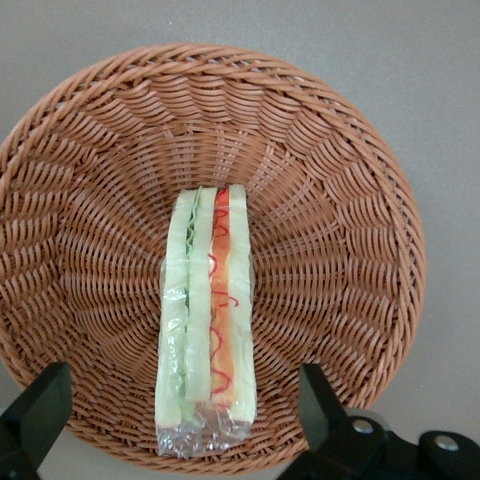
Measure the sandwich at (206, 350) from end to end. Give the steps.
Real size ≈ 15.9 cm
Opposite edges: (206, 187), (206, 454)
Apparent size = 454 - 187 = 267 px
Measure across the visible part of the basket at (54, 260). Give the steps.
Real size ≈ 29.2 cm
Opposite edges: (15, 379), (379, 135)
Apparent size = √((379 - 15)² + (379 - 135)²) = 438 px
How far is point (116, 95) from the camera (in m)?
0.233
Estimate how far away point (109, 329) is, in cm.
30.4
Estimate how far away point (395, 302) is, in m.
0.248
